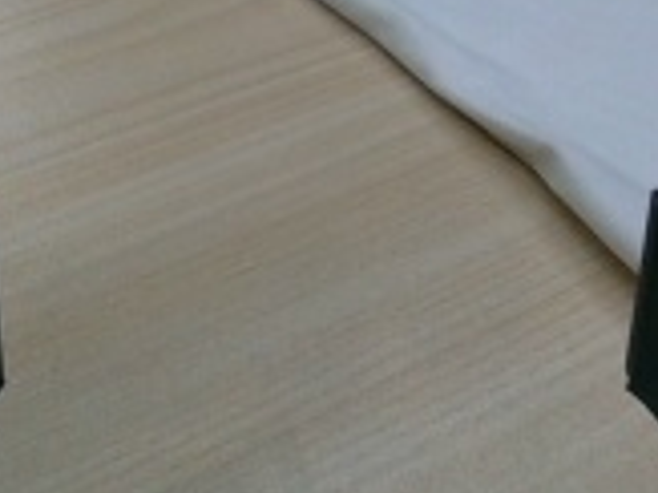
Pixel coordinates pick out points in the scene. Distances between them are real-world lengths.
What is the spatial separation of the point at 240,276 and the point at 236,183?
0.023m

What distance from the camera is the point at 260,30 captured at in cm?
20.1

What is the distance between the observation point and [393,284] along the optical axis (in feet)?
0.511

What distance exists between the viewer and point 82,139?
173mm

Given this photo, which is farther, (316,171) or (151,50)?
(151,50)

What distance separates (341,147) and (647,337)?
0.291 ft

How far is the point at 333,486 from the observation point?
0.429 ft

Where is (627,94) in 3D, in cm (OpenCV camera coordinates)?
(6.3, -3.2, 19.0)

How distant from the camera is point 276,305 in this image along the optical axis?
15.1 cm

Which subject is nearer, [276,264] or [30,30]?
[276,264]

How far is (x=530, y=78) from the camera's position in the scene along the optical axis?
0.627 ft

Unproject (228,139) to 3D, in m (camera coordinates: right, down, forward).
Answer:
(-0.021, -0.022, 0.176)

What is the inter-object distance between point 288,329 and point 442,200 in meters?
0.042

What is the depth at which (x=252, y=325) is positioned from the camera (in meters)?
0.148

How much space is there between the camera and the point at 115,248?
0.511ft

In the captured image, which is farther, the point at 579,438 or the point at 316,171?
the point at 316,171

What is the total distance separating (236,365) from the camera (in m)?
0.143

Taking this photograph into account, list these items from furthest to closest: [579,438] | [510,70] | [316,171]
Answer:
[510,70] → [316,171] → [579,438]

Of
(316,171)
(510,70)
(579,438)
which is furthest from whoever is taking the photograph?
(510,70)

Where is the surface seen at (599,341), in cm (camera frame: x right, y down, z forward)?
(4.4, 1.5, 15.1)

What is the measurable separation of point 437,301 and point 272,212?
3.5cm

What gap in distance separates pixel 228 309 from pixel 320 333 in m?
0.016

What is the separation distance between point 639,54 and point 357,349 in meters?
0.102
